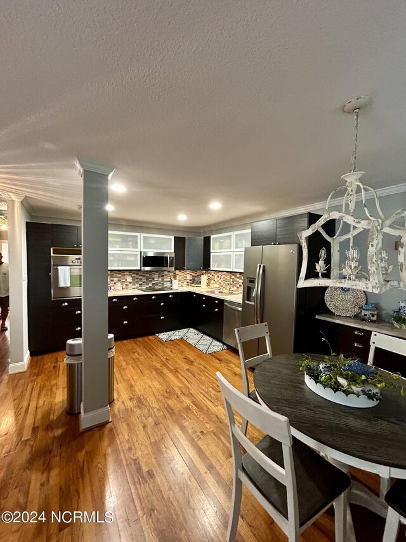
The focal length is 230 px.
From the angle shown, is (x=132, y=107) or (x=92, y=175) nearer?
(x=132, y=107)

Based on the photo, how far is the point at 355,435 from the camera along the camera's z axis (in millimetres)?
1062

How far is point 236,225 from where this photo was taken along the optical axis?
4773mm

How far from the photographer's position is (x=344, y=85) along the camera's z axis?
1.09 m

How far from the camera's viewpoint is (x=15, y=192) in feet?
9.50

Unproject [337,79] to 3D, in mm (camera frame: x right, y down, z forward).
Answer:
(623, -883, 1057)

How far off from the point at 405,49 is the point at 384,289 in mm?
1049

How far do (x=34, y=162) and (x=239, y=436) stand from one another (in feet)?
8.63

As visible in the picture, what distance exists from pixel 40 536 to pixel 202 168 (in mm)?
2755

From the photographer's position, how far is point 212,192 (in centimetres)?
288

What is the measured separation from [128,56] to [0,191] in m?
2.84

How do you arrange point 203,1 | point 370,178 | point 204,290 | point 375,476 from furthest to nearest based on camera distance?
point 204,290 > point 370,178 > point 375,476 > point 203,1

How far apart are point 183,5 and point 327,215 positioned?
123 centimetres

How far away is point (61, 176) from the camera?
7.81ft

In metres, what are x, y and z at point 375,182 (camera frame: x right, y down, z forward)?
(1.84, -0.94, 2.43)

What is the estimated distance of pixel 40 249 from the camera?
3729 mm

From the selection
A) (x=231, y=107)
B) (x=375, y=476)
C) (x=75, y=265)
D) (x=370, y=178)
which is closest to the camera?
(x=231, y=107)

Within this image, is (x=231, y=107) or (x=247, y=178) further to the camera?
(x=247, y=178)

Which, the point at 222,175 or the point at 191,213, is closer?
the point at 222,175

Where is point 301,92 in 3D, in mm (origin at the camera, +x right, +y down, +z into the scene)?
(493, -891, 1142)

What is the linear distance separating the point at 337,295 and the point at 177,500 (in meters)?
2.61

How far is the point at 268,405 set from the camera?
4.19 feet

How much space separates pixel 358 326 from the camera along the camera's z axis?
2.53 meters
